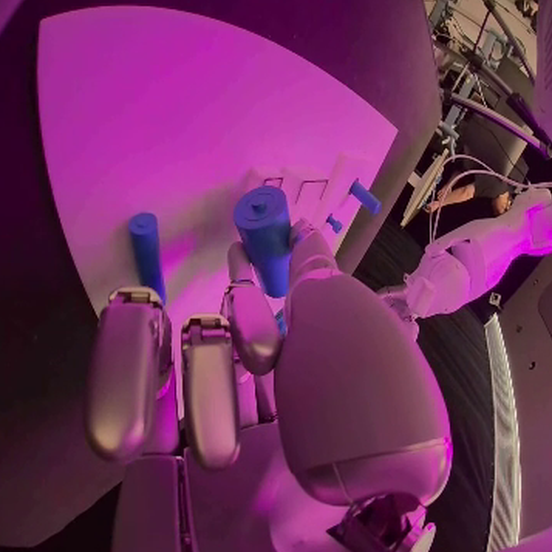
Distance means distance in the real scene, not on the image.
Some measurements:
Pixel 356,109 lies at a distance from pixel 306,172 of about 8.0 cm.
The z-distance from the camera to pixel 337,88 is 13.8 cm.
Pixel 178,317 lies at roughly 16.3 cm from the camera.
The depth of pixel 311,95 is 12.7 cm.
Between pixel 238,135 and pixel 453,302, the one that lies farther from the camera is pixel 453,302.
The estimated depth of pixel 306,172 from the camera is 16.3 cm.
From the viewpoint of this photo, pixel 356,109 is 16.9 cm away.
